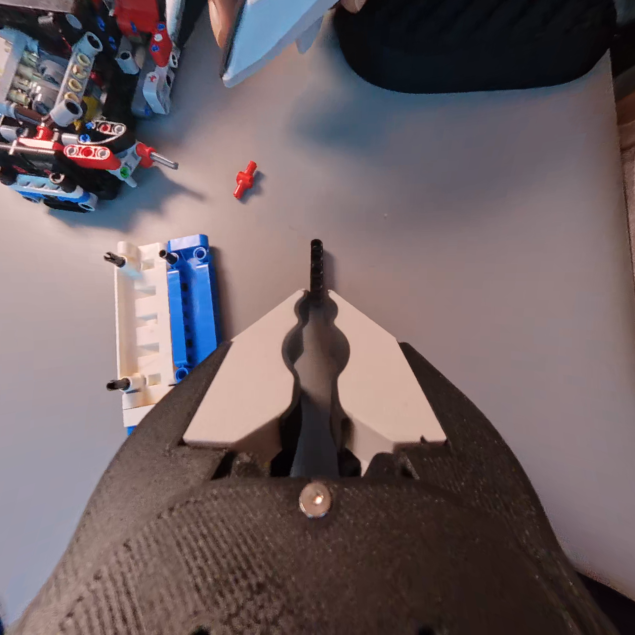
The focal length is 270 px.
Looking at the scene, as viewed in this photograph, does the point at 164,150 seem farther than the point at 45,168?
Yes

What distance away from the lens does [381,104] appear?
0.593ft

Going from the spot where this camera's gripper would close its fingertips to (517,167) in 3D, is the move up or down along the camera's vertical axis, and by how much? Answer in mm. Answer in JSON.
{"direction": "up", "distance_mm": 84}

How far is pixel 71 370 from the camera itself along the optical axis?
146 mm

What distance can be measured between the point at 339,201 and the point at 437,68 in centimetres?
10.8

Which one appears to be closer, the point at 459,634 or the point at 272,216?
the point at 459,634

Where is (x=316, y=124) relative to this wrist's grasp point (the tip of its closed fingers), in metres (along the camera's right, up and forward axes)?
(-0.001, 0.114, 0.024)

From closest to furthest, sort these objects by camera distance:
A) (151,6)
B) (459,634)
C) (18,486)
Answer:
(459,634) < (18,486) < (151,6)

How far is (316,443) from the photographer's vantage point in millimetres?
143

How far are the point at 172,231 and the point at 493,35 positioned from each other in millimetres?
237

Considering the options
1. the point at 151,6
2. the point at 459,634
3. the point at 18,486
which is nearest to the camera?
the point at 459,634

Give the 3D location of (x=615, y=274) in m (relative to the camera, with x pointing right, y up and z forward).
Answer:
(0.182, 0.026, 0.163)

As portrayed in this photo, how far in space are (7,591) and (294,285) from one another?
0.20 meters

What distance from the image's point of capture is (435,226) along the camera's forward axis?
6.56 inches

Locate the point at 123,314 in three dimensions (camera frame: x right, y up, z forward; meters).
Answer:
(-0.105, 0.002, 0.145)

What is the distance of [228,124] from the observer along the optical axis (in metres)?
0.17

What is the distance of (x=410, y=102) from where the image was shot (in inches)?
7.15

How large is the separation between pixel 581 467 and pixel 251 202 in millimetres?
239

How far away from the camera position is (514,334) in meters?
0.16

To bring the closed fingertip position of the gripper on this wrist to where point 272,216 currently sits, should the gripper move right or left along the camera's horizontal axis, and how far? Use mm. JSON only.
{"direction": "left", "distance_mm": 28}

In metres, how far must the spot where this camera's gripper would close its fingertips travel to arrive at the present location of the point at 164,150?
0.14

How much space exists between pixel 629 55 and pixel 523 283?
0.650 feet

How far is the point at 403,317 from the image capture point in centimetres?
15.6

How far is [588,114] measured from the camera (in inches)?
7.19

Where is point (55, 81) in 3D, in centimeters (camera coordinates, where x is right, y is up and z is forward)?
(-13.8, 12.4, 14.0)

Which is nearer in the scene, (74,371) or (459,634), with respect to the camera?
(459,634)

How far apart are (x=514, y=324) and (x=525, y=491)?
0.422ft
